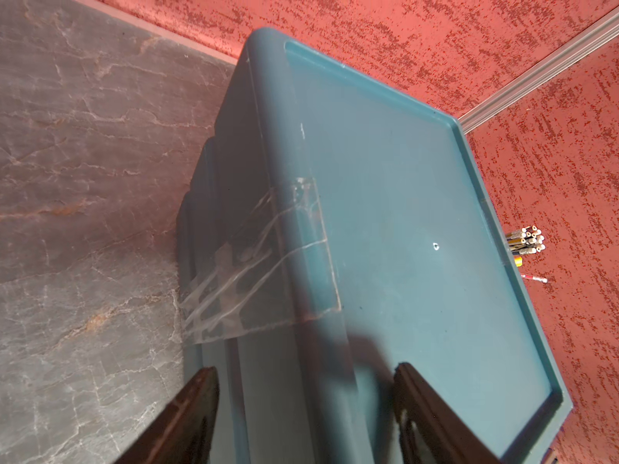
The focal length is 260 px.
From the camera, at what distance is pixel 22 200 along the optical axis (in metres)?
0.22

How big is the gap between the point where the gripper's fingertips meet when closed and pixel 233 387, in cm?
5.4

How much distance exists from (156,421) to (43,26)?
0.41 metres

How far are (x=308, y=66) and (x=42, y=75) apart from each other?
0.31 m

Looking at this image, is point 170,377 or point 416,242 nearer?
point 416,242

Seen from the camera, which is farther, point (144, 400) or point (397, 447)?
point (144, 400)

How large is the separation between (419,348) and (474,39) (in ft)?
1.99

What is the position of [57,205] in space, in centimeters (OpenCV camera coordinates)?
(-22.9, -2.2, 23.2)

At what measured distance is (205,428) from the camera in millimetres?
84

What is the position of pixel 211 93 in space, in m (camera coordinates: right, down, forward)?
(-0.140, -0.184, 0.367)

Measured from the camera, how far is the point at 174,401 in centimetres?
7.6

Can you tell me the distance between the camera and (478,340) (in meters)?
0.14

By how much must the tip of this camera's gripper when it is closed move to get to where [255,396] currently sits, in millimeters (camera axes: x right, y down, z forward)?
(-21, 14, 13)

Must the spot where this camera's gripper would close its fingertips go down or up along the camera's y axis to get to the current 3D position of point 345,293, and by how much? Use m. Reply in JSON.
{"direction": "up", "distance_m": 0.029}

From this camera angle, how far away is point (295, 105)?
0.11 m

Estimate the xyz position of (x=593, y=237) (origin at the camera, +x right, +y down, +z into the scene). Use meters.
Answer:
(0.567, 0.010, 0.530)

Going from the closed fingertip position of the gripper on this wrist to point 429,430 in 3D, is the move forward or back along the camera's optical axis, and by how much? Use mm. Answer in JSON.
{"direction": "back", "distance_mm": 26}

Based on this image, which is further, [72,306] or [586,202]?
[586,202]

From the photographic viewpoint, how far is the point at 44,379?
0.19 m

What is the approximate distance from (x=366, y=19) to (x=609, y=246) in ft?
1.98

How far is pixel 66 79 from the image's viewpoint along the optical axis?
0.882ft

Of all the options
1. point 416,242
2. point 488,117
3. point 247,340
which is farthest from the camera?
point 488,117

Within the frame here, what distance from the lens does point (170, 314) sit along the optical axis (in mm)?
255

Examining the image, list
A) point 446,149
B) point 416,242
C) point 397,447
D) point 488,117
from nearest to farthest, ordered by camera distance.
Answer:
point 397,447, point 416,242, point 446,149, point 488,117

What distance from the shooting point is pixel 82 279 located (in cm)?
22.6

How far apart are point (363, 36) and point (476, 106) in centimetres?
41.5

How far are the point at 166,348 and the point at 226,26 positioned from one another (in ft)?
1.39
